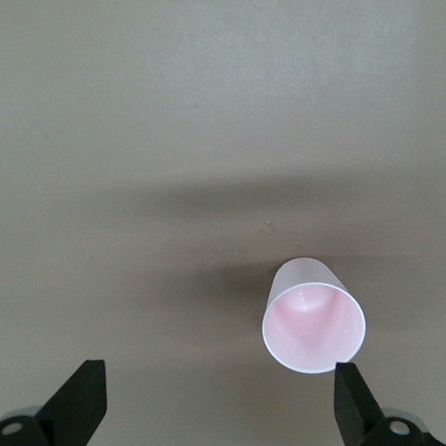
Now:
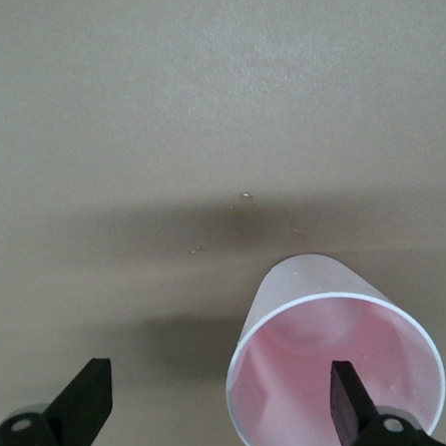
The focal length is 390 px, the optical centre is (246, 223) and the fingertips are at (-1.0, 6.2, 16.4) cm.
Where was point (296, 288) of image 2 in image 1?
[297, 278]
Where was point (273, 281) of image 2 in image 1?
[283, 273]
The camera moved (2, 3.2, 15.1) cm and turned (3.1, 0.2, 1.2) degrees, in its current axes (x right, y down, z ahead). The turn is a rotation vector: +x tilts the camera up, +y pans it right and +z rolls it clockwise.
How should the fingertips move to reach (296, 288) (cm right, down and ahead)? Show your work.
Match in image 1: (297, 278)
Lens distortion: small, but the point shifts too little to triangulate reliably
Depth ~ 14.7 cm
Right of the camera = (x - centre x) * depth / focal length = (296 - 246) * 14.7 / 390 = 1.9 cm
Down from the camera = (y - centre y) * depth / focal length = (288 - 223) * 14.7 / 390 = 2.5 cm
From the fingertips = (right, down, depth) - fingertips = (1.9, 2.5, 14.7) - (-1.0, 6.2, 16.4) = (2.9, -3.7, -1.7) cm
Is that point where the fingertips would close? no
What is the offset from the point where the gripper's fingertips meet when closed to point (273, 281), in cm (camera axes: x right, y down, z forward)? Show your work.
Match in image 1: (283, 273)
Lens distortion: small, but the point shifts too little to triangulate reliably
Depth ~ 17.9 cm
Right of the camera = (x - centre x) * depth / focal length = (273 - 246) * 17.9 / 390 = 1.2 cm
Down from the camera = (y - centre y) * depth / focal length = (281 - 223) * 17.9 / 390 = 2.7 cm
From the fingertips = (right, down, depth) - fingertips = (1.2, 2.7, 17.9) - (-1.0, 6.2, 16.4) = (2.2, -3.5, 1.5) cm
Is that point where the fingertips would close? no
